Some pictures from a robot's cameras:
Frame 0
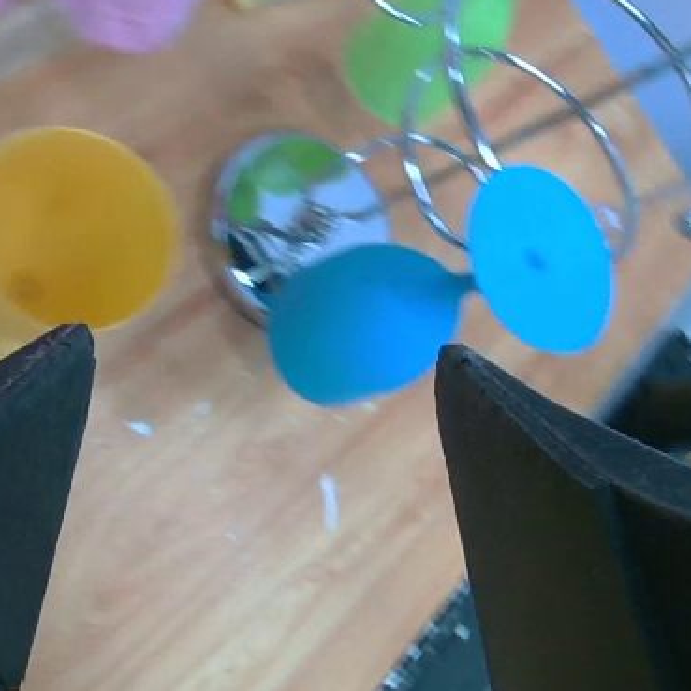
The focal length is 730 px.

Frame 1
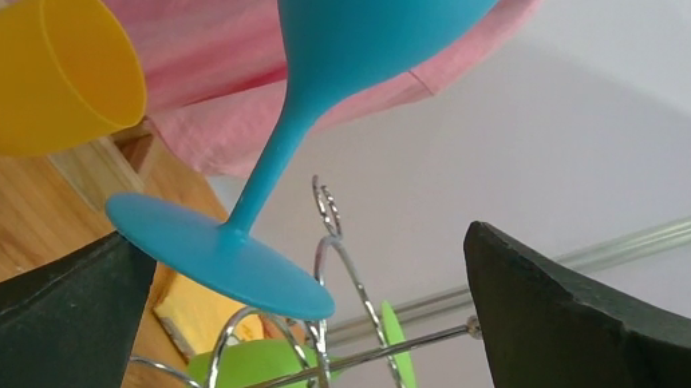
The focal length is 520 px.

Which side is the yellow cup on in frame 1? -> Left.
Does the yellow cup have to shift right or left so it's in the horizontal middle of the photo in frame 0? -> Right.
